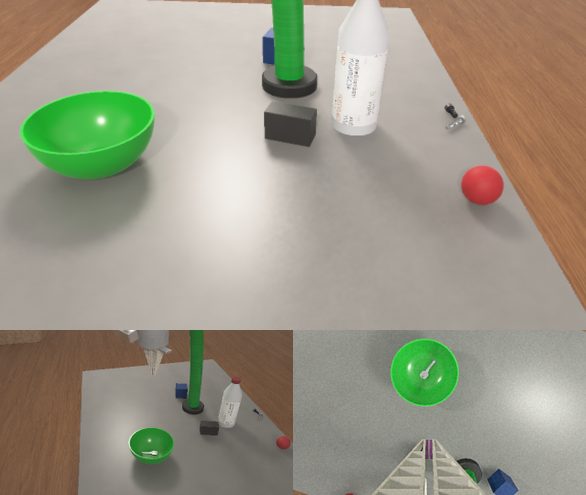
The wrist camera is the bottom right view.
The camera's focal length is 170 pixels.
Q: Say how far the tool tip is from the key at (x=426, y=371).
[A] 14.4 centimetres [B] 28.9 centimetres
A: [B] 28.9 centimetres
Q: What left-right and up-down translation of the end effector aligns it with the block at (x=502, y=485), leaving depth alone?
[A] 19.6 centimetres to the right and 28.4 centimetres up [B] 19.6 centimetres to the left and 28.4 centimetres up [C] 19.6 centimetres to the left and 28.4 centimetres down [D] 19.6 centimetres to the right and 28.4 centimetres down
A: [D] 19.6 centimetres to the right and 28.4 centimetres down
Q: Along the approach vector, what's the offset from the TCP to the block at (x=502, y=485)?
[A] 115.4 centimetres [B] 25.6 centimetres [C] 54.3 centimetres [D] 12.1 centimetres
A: [B] 25.6 centimetres
